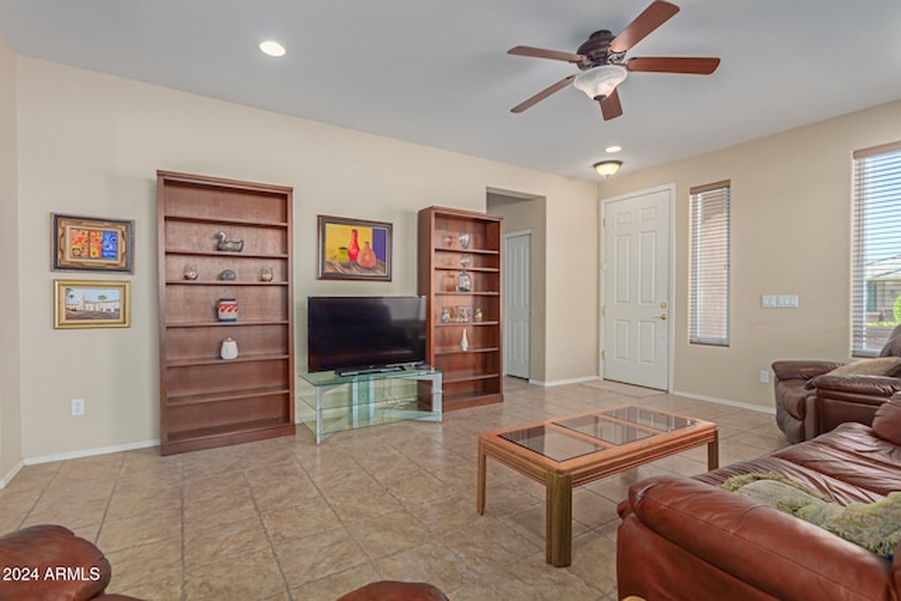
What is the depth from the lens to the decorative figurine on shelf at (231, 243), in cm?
352.0
